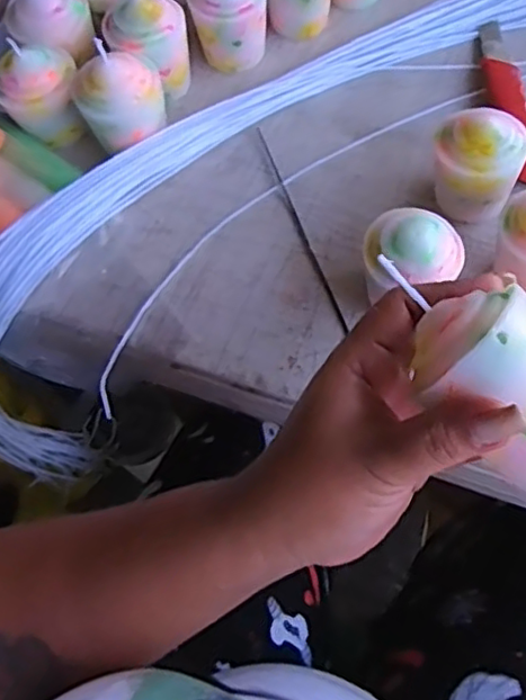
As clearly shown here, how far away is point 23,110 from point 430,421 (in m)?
0.367

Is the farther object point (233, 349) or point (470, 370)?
point (233, 349)

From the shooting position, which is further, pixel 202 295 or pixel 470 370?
pixel 202 295

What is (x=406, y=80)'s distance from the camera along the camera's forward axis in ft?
1.635

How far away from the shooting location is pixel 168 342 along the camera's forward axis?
0.426 meters

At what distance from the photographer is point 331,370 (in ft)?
0.882

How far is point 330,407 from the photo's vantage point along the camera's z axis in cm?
25.4

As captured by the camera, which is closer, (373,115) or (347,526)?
(347,526)

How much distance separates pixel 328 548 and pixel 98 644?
11.1 centimetres

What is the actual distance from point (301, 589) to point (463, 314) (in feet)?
1.177

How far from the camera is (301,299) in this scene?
42.7 centimetres

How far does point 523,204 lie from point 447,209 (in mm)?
80

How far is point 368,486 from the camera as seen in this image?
0.795ft

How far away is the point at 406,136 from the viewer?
0.476 meters

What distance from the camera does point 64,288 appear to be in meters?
0.445

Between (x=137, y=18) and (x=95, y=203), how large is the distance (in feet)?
0.440

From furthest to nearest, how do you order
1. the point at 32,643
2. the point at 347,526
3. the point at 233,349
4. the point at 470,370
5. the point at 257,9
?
the point at 257,9, the point at 233,349, the point at 32,643, the point at 347,526, the point at 470,370

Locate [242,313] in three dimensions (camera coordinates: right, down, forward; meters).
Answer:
(-0.012, -0.024, 0.428)

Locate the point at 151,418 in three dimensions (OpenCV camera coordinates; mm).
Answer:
(-141, 85, 891)

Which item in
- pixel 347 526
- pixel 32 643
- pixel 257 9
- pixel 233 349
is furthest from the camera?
pixel 257 9

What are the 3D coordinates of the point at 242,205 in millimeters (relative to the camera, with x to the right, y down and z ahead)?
(-14, -101, 460)

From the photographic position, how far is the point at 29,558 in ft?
1.030

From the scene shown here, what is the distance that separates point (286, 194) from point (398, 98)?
0.411 feet
